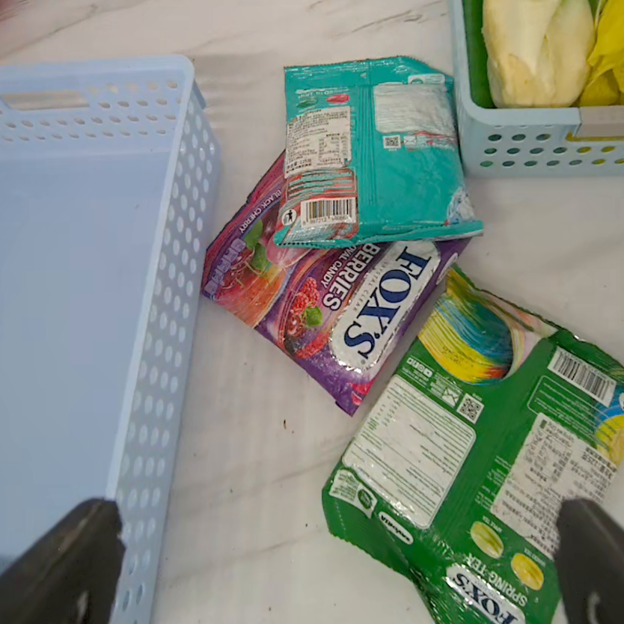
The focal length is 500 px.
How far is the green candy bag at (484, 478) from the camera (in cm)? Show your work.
Actual size: about 16.1 cm
Opposite edges: (420, 593), (568, 331)
Apparent size = sqrt((568 - 420)^2 + (593 - 331)^2) = 301 px
Distance from the camera = focal length * actual size / apparent size = 500 * 16.1 / 301 = 26.7 cm
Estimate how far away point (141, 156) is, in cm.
40.9
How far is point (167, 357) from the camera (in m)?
0.31
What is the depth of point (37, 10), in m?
0.50
